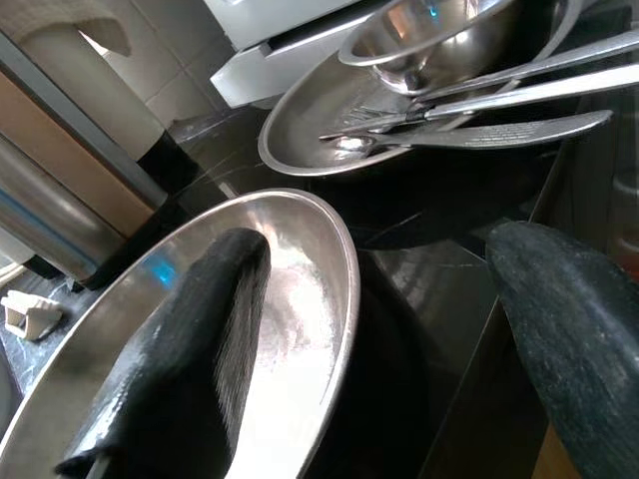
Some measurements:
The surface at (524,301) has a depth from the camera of 7.8 centimetres.
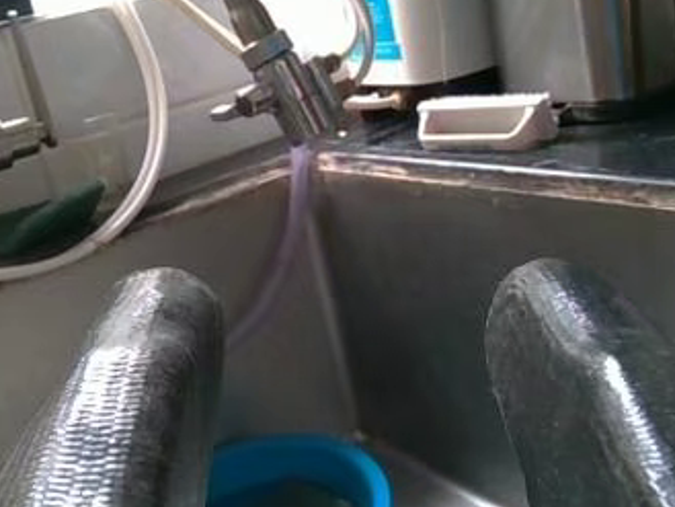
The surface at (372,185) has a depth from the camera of 50.6 centimetres.
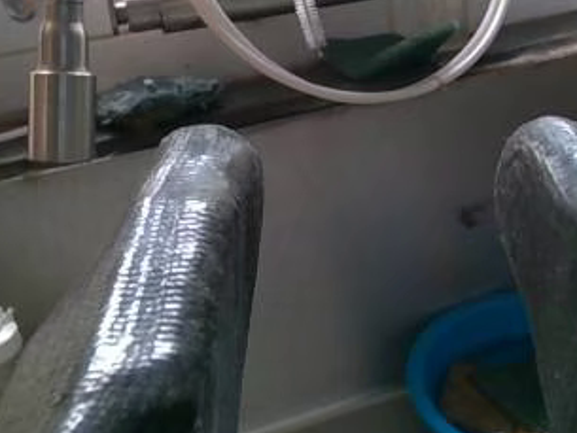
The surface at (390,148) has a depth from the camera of 47.5 centimetres.
